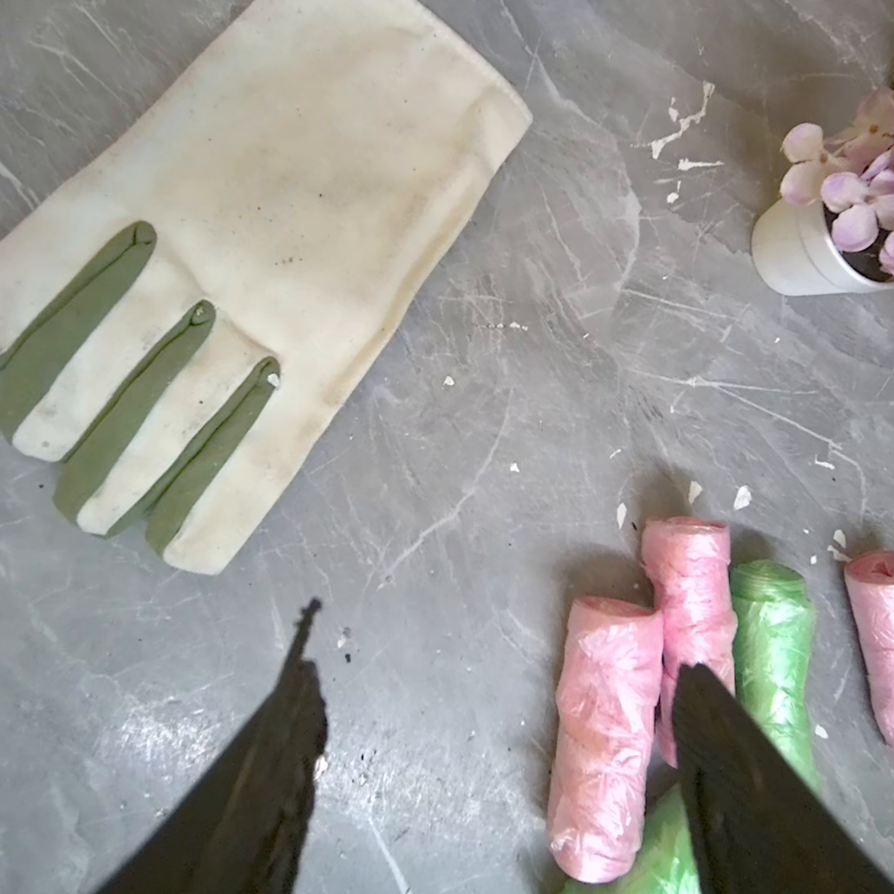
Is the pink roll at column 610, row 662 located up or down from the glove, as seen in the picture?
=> down
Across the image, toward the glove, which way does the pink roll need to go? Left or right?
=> left
